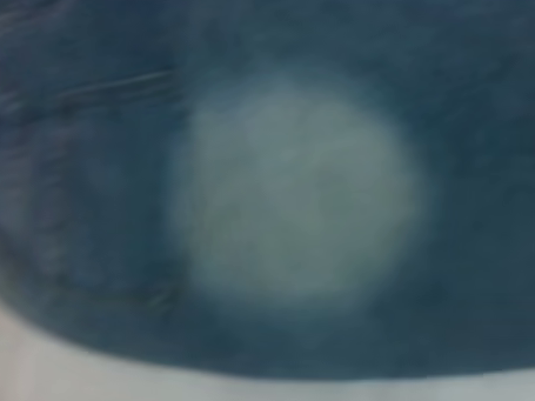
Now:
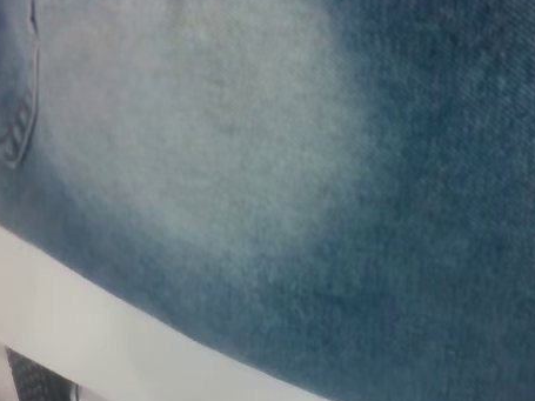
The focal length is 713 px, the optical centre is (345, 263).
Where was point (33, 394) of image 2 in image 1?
out of view
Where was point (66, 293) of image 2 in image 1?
[195, 397]
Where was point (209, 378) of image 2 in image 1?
out of view
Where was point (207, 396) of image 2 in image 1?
out of view
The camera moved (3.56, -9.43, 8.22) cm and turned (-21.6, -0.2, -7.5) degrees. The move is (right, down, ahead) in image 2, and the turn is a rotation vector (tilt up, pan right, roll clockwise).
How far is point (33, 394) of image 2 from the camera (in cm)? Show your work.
Match in image 1: out of view, so can't triangulate
Estimated depth ≈ 115.6 cm
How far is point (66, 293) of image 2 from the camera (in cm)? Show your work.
Match in image 1: (195, 397)
Lens distortion: small
With the camera's turn undone = (195, 397) rotated by (21.6, 0.2, 7.5) degrees = (198, 105)
Disparity in y = 105 − 293 = -188 px
Pixels from centre = 105 − 263 = -158 px
Depth = (focal length × move down − pixels from centre × move ahead) ÷ disparity = (713 × (-9.43) − (-158) × 8.22) ÷ (-188) = (-6723.59 − (-1298.76)) ÷ (-188) = -5424.83 ÷ (-188) = 28.9 cm
